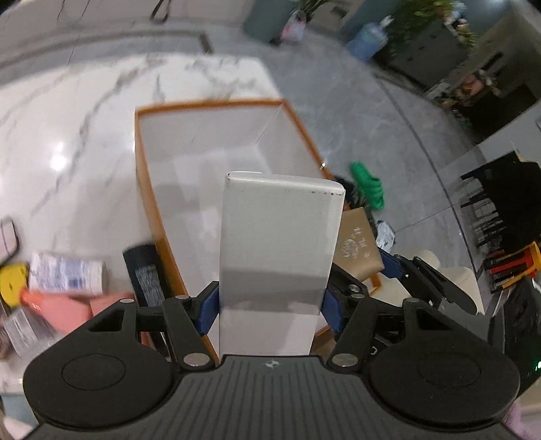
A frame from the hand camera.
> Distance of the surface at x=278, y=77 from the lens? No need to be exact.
Approximately 1227 mm
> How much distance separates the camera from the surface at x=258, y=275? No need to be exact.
Approximately 112 mm
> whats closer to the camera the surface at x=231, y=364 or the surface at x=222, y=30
The surface at x=231, y=364
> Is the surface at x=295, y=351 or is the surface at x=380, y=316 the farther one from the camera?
The surface at x=295, y=351
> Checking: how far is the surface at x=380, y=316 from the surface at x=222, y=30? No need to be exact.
Approximately 1750 mm
